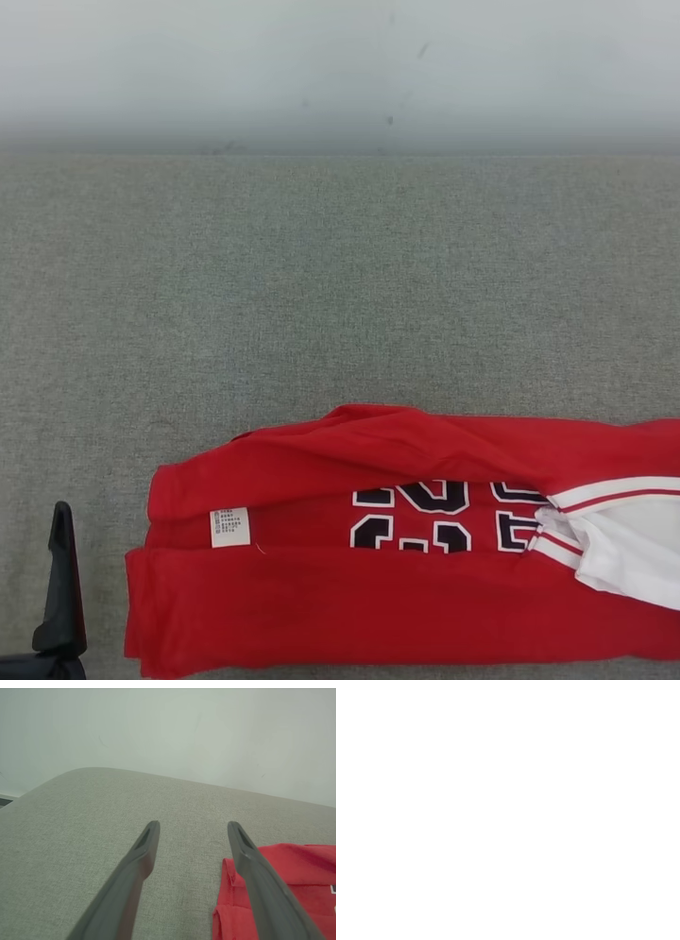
Prompt: At what distance from the camera does the garment at pixel (312, 870) appear?
Response: 18.7 cm.

Prompt: Let me check the distance from the point at (7, 759) to the garment at pixel (312, 870).
Response: 97.7 cm.

Prompt: Which is farther out, the point at (332, 828) or the point at (160, 901)?
Response: The point at (332, 828).

Prompt: Depth of the point at (59, 728) from the viewer?
Response: 60.9 cm.

Prompt: So how far is the point at (59, 728) from the point at (272, 733)?
Response: 70.5 cm.

Prompt: How much more remote from the camera is the point at (7, 759) than the point at (272, 733)?
Response: 17.9 cm.

Prompt: I want the one farther from the camera, the point at (309, 793) or the point at (41, 764).
Response: The point at (41, 764).

